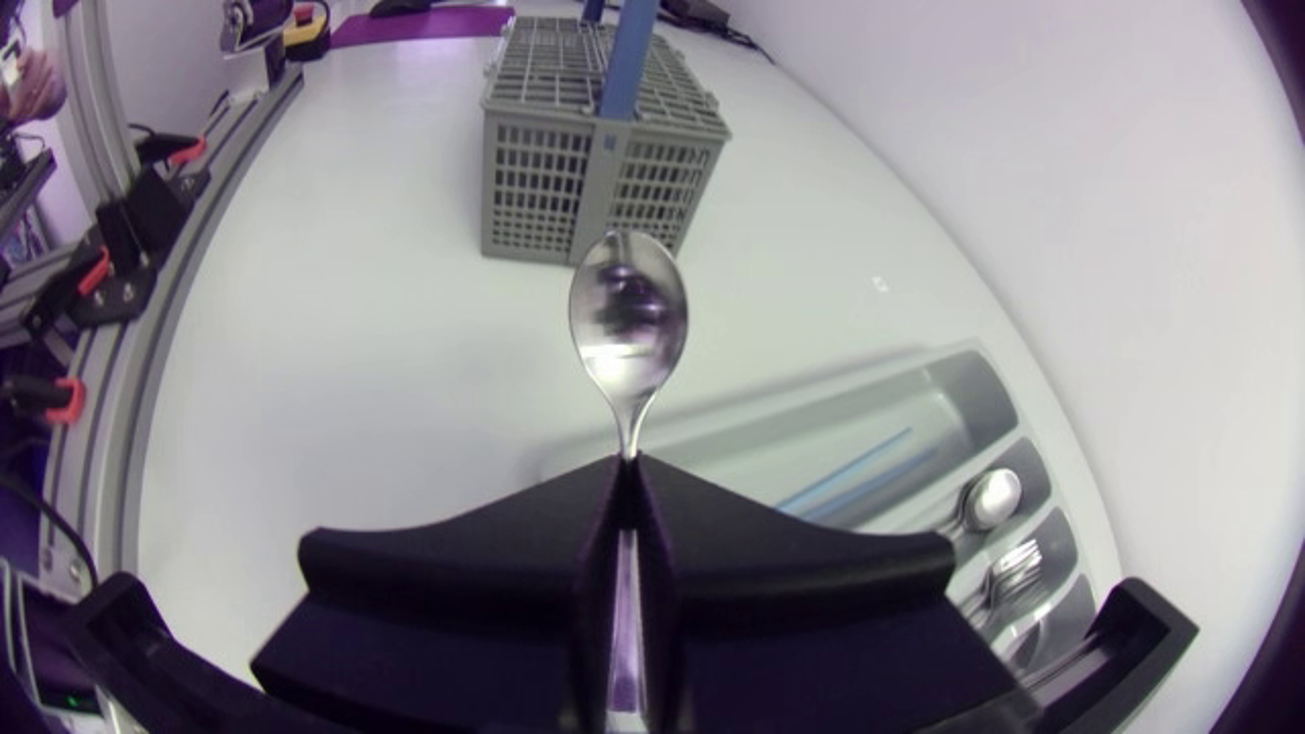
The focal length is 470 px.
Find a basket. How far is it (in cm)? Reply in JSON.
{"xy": [592, 174], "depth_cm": 24.7}
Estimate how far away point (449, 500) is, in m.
0.210
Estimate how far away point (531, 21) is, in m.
0.334
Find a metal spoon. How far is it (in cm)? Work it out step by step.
Position in the image: (614, 315)
Edges: (576, 345), (684, 345)
Span in pixels = 684 − 576 = 108 px
Physical span ≈ 2.6 cm
Distance = focal length × physical span / span in pixels = 470 × 2.6 / 108 = 11.3 cm
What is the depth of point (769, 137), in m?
0.567
